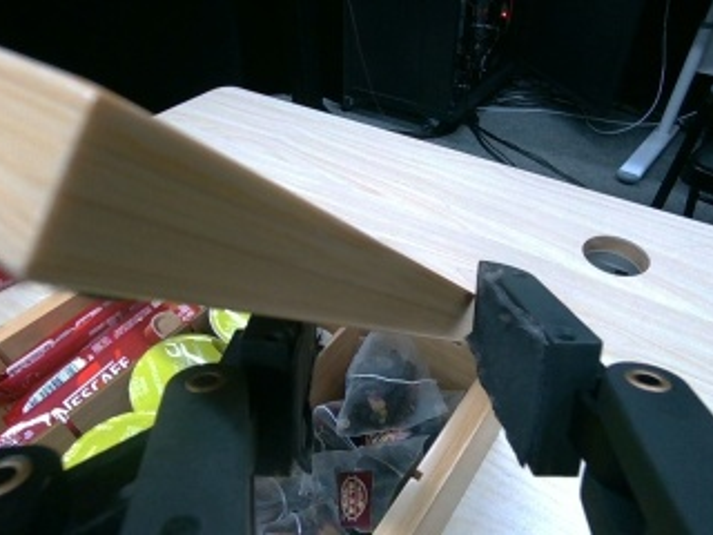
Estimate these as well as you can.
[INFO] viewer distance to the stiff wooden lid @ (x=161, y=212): 4.2 centimeters
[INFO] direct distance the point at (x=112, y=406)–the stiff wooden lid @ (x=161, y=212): 22.5 centimeters
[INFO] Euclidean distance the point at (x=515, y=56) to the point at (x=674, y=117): 66.4 centimeters
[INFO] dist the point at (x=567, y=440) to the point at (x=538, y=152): 188.8 centimeters
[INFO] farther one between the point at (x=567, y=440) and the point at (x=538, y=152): the point at (x=538, y=152)
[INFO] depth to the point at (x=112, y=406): 23.1 centimeters
